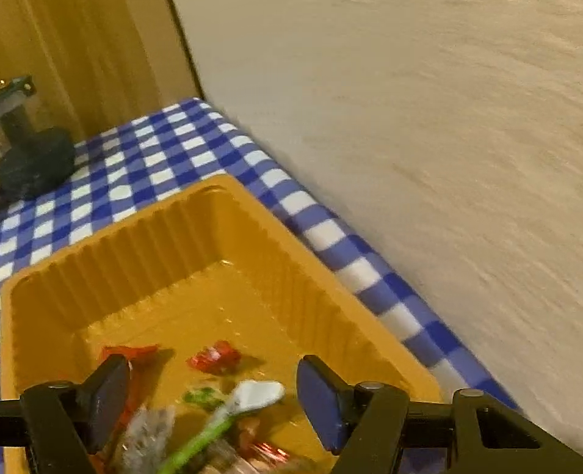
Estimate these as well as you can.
Input: Tell me by how much the point at (212, 422) is farther from the camera than the point at (554, 263). (Unit: cm) Number only.
Output: 6
Input: Please determine whether the point at (483, 45) is closer to the camera than the point at (23, 47). Reply YES or NO.
Output: YES
Input: Quick one: depth of the point at (275, 129), in cm? Number only.
Output: 48
Input: Of the point at (417, 461) and the point at (279, 358), is the latter farther from the camera? Reply YES or NO.
Output: YES
Input: Work out how far the point at (212, 422) is from the point at (417, 461). (Unit: cm) Number only.
Output: 12
